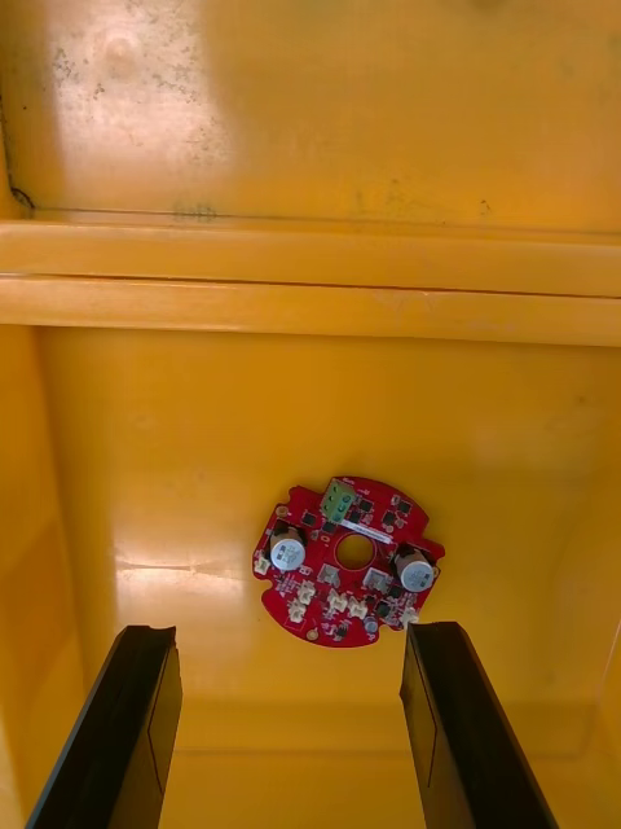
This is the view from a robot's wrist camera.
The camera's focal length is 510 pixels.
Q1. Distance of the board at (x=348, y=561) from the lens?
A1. Roughly 257 mm.

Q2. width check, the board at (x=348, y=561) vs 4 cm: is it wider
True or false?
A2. true

